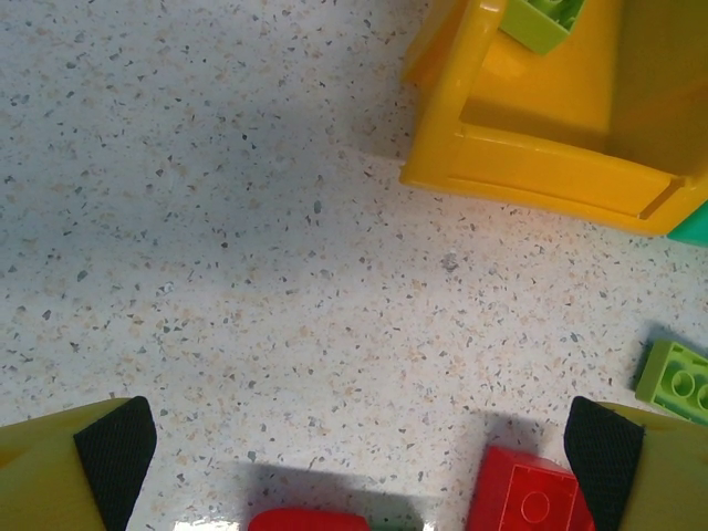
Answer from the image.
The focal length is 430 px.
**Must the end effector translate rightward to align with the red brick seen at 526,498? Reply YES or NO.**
YES

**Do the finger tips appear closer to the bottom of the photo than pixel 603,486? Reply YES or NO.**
NO

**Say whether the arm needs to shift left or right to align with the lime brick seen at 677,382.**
Right

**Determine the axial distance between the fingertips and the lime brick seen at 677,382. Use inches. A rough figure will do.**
4 inches

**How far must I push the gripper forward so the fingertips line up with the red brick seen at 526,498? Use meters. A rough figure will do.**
0.05 meters

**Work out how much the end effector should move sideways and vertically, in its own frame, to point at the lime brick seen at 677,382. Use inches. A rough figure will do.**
Right by 6 inches and down by 3 inches

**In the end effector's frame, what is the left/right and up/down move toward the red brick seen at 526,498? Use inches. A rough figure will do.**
Right by 3 inches and down by 4 inches

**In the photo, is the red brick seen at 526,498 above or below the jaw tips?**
Below

